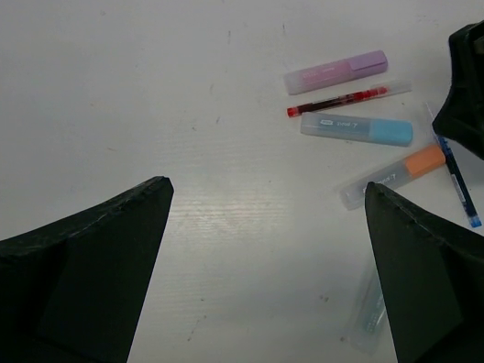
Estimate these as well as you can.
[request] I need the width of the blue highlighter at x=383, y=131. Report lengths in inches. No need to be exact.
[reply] 1 inch.
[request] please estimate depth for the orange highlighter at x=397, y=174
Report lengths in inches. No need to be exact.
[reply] 14 inches.
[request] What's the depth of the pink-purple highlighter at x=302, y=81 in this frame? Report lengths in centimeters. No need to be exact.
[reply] 39 centimeters.
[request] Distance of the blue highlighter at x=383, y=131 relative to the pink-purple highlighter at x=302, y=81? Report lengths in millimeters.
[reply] 102 millimeters.
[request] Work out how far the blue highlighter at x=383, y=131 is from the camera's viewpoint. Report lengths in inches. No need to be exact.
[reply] 15 inches.
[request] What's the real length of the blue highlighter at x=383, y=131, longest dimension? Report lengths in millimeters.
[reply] 115 millimeters.
